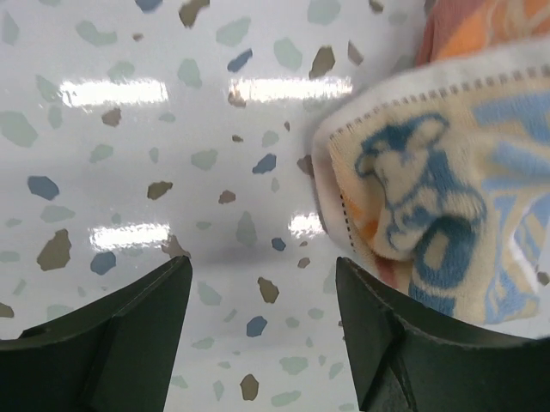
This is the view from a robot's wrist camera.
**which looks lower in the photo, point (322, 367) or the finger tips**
Point (322, 367)

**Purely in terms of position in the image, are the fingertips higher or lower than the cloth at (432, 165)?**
Lower

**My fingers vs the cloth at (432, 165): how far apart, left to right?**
7.3 centimetres to the right

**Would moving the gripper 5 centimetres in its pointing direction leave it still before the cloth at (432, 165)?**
No

